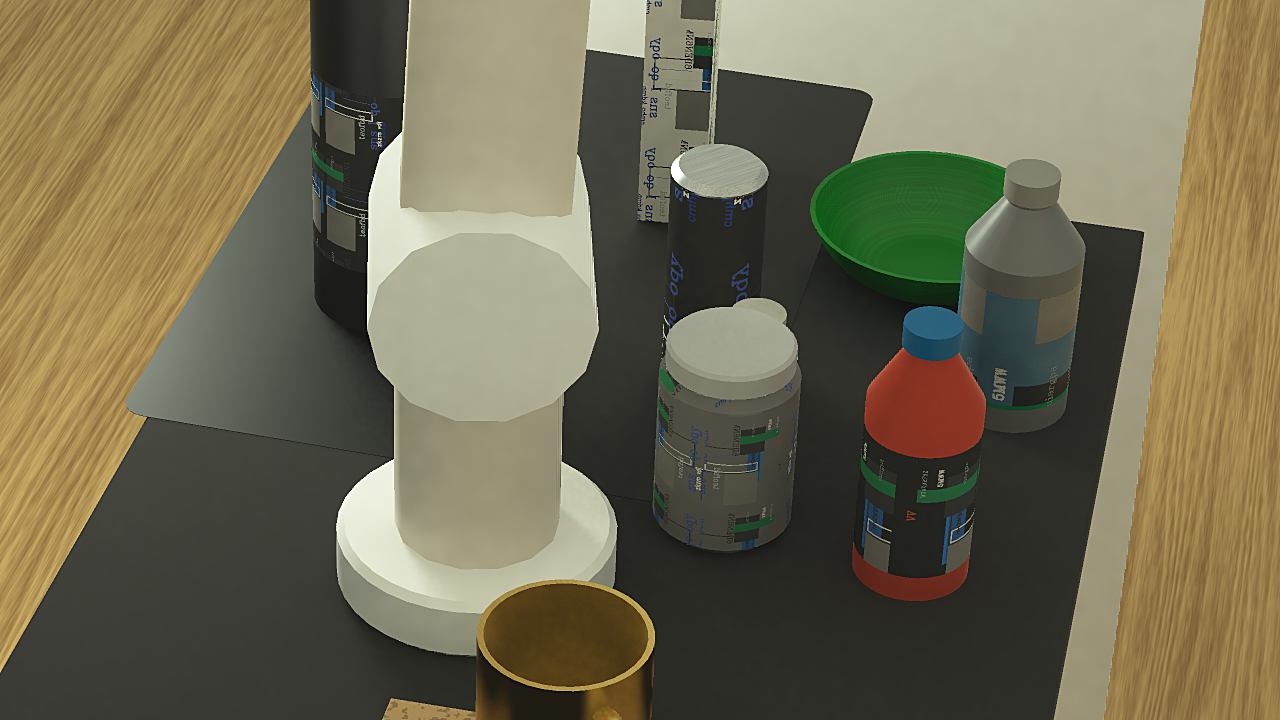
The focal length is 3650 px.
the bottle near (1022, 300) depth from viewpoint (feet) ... 6.4
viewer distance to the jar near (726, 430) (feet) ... 6.1
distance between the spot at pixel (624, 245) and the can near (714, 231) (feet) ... 0.6
